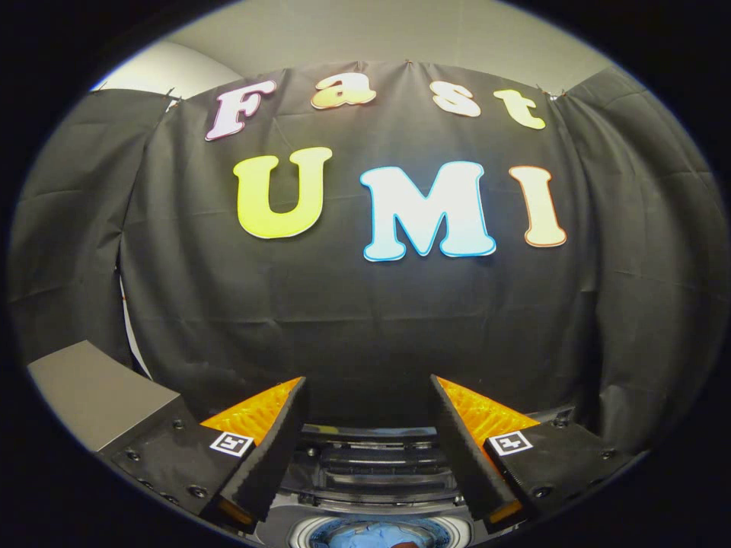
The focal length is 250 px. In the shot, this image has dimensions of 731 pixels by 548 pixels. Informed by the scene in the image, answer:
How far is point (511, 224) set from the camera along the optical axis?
0.603m

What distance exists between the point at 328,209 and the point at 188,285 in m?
0.526

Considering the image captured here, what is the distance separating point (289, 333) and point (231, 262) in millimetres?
305

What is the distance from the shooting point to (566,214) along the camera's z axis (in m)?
0.580

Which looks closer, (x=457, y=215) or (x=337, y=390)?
(x=457, y=215)

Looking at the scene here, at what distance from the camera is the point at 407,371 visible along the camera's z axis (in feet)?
2.166

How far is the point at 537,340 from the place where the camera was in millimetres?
613

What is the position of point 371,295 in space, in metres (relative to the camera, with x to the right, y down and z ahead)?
(0.015, 0.066, 0.661)

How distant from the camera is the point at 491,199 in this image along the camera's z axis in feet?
1.995

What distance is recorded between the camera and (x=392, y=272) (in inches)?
25.56

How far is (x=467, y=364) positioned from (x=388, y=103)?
3.242ft

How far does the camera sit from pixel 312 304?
682mm

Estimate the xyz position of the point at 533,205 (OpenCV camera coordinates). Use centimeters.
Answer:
(49.3, -23.9, 59.2)

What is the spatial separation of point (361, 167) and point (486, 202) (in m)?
0.369

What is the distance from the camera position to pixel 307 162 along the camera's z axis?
0.663m
